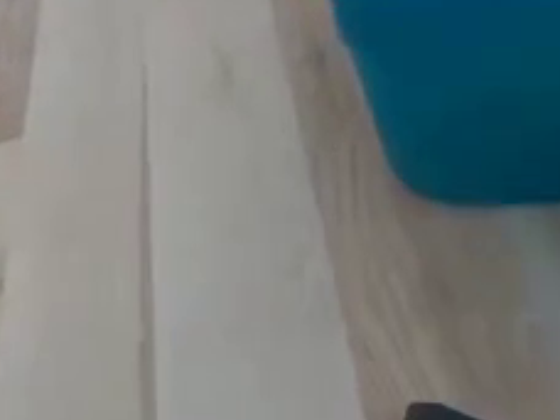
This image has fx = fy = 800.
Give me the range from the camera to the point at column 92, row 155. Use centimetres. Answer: Around 24.5cm.
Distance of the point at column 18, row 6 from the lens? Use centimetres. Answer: Around 32.4cm.
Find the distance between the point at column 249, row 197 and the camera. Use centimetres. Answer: Around 21.7cm.
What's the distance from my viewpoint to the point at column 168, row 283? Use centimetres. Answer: Around 20.2cm.
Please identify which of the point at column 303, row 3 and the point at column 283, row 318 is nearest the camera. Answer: The point at column 283, row 318.
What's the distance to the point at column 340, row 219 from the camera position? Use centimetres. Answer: Around 20.5cm.
